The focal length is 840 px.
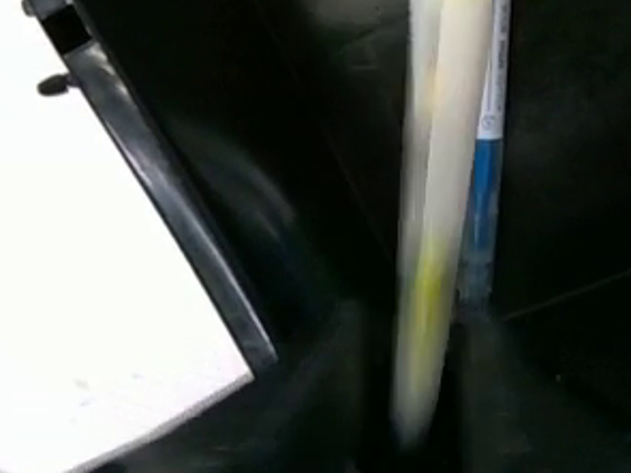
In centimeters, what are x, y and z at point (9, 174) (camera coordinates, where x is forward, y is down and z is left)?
(25.5, -1.8, 8.6)

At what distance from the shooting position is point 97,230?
255 millimetres

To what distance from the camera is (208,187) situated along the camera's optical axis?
16.3 cm

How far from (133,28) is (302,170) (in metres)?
0.059

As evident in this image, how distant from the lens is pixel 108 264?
0.258 meters

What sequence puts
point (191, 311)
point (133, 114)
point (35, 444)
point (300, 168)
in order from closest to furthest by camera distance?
point (133, 114)
point (300, 168)
point (191, 311)
point (35, 444)

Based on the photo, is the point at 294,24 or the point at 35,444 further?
the point at 35,444

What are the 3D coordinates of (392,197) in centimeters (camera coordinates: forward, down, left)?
(22.7, -1.0, -2.1)

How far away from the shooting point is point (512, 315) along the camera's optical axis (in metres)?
0.230

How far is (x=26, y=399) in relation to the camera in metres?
0.283

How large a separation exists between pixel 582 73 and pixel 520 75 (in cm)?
1.6

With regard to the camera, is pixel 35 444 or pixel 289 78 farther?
pixel 35 444

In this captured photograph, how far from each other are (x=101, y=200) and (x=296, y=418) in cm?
16.8

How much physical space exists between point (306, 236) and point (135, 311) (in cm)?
8.9

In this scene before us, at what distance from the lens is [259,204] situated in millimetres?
178

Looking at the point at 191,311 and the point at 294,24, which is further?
the point at 191,311

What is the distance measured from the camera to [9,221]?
26.0 centimetres

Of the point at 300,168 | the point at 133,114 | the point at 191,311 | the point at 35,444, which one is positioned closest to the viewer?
the point at 133,114

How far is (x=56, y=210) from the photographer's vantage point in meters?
0.255

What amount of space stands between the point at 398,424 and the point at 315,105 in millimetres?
87

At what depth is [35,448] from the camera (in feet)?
0.951

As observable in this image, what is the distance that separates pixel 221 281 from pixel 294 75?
0.079 metres

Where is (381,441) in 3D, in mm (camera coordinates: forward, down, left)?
(183, 44, -15)
